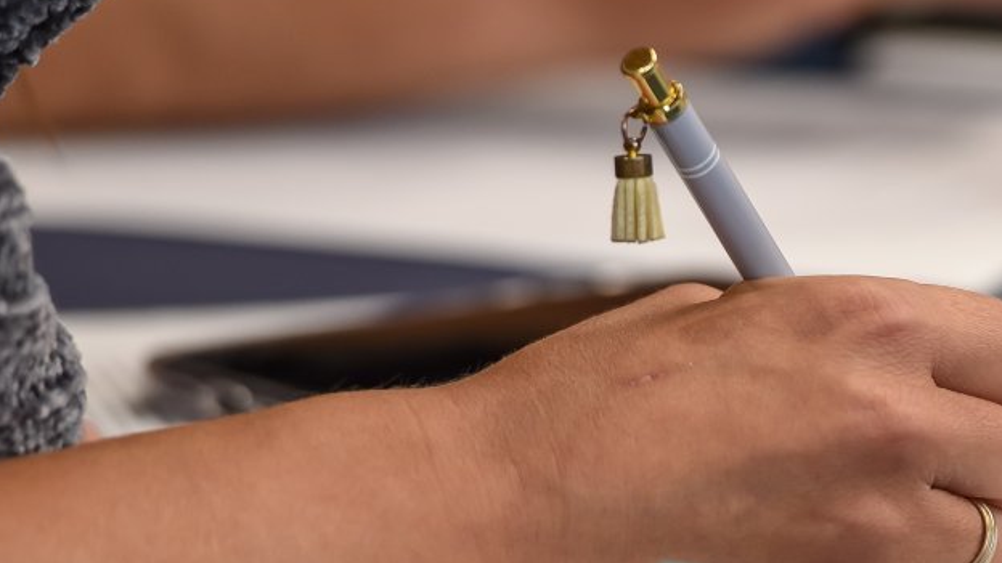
deeper of the surface at (670, 321) and the dark smartphone on table = dark smartphone on table
depth of the surface at (156, 472) (centimeters) = 74.6
the surface at (93, 478) distance from lens (centimeters) = 74.1
measured depth of the surface at (559, 384) (centimeters) = 78.2
real distance the surface at (670, 321) to the dark smartphone on table located at (381, 350) (centimeters) = 17.6
3D distance between the surface at (156, 472) and the surface at (93, 478) (centimeters) = 1.2
